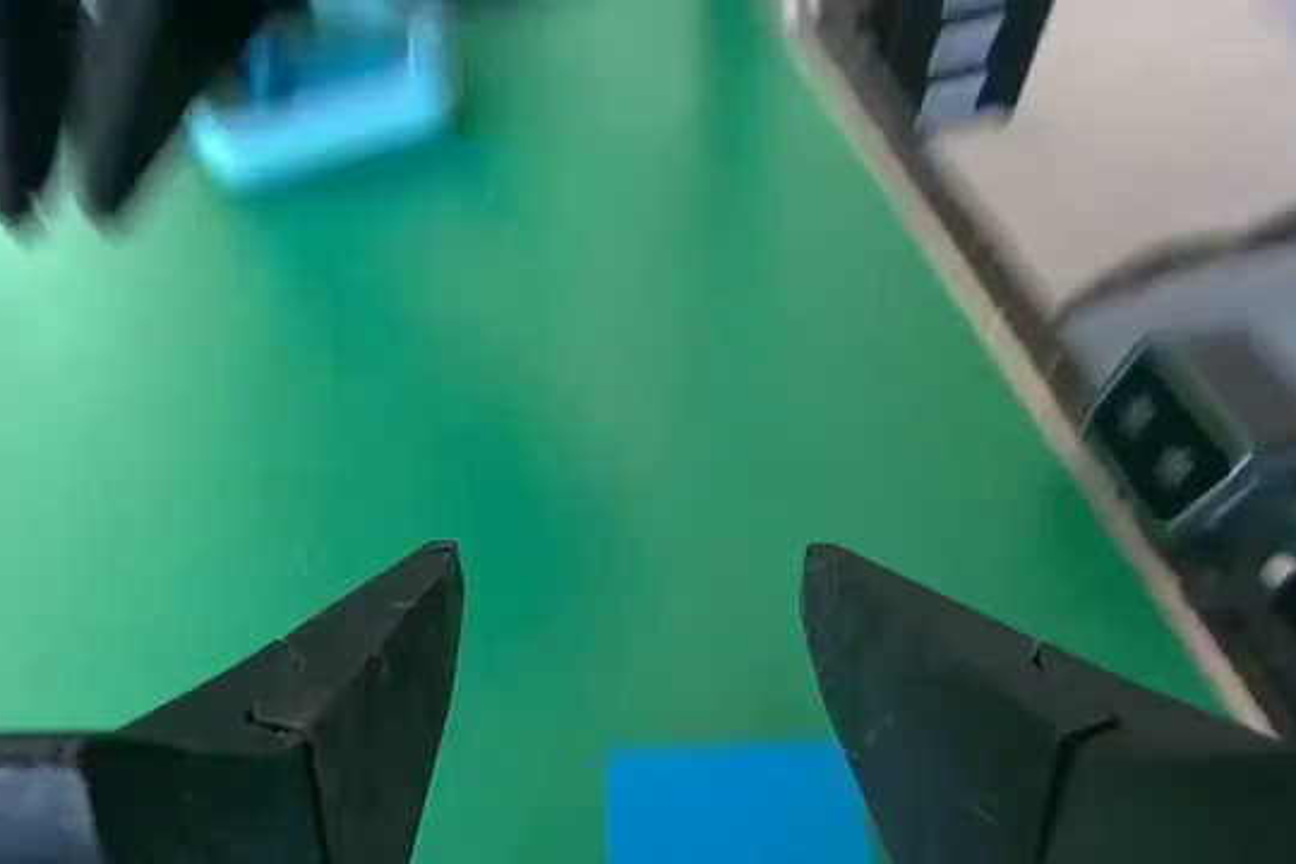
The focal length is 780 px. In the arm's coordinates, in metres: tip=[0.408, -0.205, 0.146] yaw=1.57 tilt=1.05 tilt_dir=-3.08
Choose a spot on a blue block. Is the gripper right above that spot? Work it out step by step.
Blue block: pixel (757, 802)
Going straight down, the gripper lands at: (652, 779)
Offset right in the picture: about 0.024 m
Offset up in the picture: about -0.007 m
Picture right, in the arm's axes = (cos(yaw), sin(yaw)) = (cos(1.57), sin(1.57)) = (0.001, 1.000)
Picture up, in the arm's axes = (-sin(yaw), cos(yaw)) = (-1.000, 0.001)
Move = offset right * picture right + offset up * picture up = 0.024 * (0.001, 1.000) + (-0.007) * (-1.000, 0.001) = (0.007, 0.024) m
Target = tip + move = (0.408, -0.205) + (0.007, 0.024) = (0.415, -0.181) m
Distance to move = sqrt(0.007^2 + 0.024^2) = 0.025 m
Lined up (within 0.02 m)? 0.025 >= 0.02, so no
